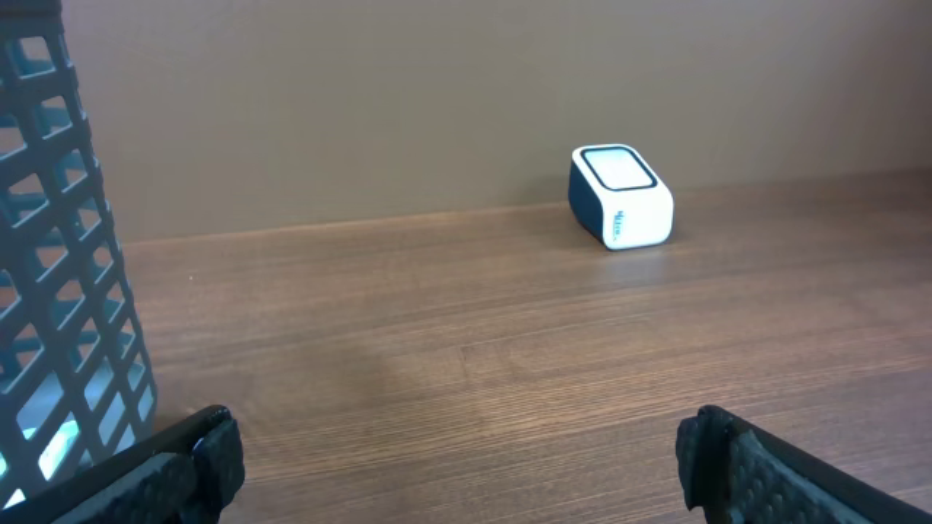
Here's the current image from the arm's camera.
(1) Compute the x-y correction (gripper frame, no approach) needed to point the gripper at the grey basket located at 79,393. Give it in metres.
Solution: left: 0.171 m, then down: 0.071 m
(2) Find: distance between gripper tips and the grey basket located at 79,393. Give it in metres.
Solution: 0.206 m
